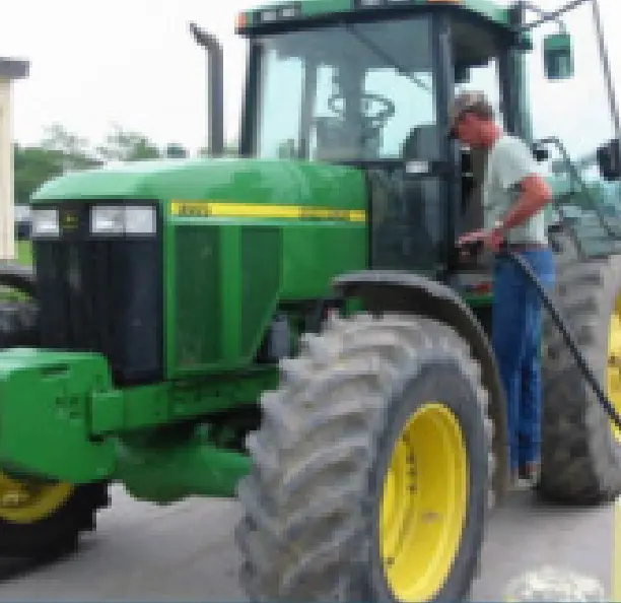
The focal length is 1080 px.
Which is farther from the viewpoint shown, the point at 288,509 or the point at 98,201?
the point at 98,201

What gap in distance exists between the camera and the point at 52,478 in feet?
13.8

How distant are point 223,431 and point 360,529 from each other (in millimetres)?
1407

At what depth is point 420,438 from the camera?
4473 millimetres

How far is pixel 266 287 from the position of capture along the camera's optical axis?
16.1 ft

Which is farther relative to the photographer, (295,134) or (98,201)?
(295,134)

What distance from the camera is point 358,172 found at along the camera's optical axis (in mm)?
5418

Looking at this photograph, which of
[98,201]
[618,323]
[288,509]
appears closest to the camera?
[288,509]

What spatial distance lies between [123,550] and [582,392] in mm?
2535

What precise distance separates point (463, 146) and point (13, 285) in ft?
7.92

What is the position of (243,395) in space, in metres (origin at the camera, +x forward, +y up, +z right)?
(5.00, -0.43, -0.31)

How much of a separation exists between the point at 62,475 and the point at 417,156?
7.86ft

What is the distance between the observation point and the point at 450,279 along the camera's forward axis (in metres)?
5.54

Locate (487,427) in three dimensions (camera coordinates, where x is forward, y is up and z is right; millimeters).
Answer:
(4520, -527, 738)

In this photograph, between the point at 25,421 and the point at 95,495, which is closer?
the point at 25,421

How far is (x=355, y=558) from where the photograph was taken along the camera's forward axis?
370 cm

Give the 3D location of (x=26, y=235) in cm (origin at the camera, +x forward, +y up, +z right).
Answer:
(502, 31, -131)

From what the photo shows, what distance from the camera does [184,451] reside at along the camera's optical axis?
4707mm

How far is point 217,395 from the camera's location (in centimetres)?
487

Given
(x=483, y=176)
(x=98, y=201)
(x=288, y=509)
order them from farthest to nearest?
(x=483, y=176) > (x=98, y=201) > (x=288, y=509)

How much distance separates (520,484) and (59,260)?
8.54ft

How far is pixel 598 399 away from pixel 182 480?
2376 millimetres

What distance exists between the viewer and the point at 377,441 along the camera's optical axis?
383cm
